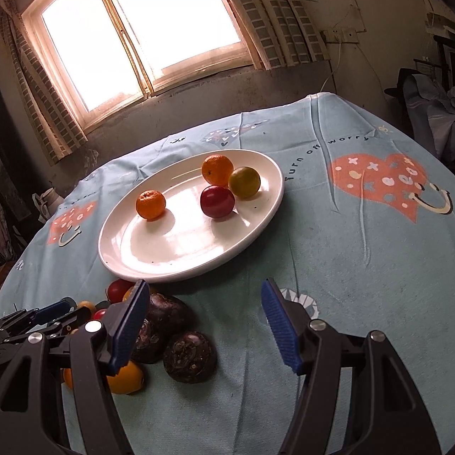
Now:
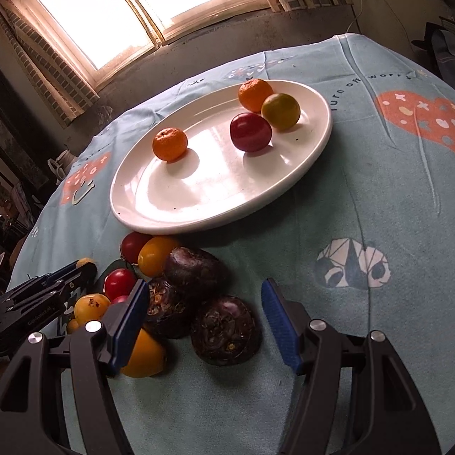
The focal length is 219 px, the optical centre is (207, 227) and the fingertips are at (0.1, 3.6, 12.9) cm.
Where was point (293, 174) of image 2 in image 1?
[247, 238]
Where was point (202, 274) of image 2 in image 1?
[172, 314]
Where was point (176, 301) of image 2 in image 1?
[152, 333]
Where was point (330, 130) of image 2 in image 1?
[280, 200]
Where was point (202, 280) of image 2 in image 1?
[172, 318]
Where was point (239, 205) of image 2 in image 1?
[204, 262]
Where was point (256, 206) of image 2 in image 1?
[217, 264]
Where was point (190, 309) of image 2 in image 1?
[162, 341]
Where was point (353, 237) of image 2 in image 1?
[290, 287]
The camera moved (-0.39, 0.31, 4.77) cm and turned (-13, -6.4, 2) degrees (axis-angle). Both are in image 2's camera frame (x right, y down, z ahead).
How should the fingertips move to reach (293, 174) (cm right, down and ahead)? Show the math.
Match in image 1: (247, 238)
Lens distortion: too large to triangulate
Depth by eye ≈ 12.5 cm
Right of the camera ≈ 5.4 cm
Down from the camera ≈ -3.3 cm
From the fingertips = (right, down, depth) - fingertips = (5.4, -3.3, 12.5) - (0.1, 3.6, 12.9) = (5.3, -6.9, -0.4) cm
Between the fingers? no
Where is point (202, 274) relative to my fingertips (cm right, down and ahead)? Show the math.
Match in image 1: (172, 314)
Lens distortion: too large to triangulate
Depth by eye ≈ 12.4 cm
Right of the camera = (x - centre x) * depth / focal length = (202 - 207) * 12.4 / 219 = -0.3 cm
Down from the camera = (y - centre y) * depth / focal length = (274 - 227) * 12.4 / 219 = 2.7 cm
From the fingertips = (right, down, depth) - fingertips = (-0.3, 2.7, 12.4) - (0.1, 3.6, 12.9) = (-0.4, -0.9, -0.5) cm
Between the fingers? maybe
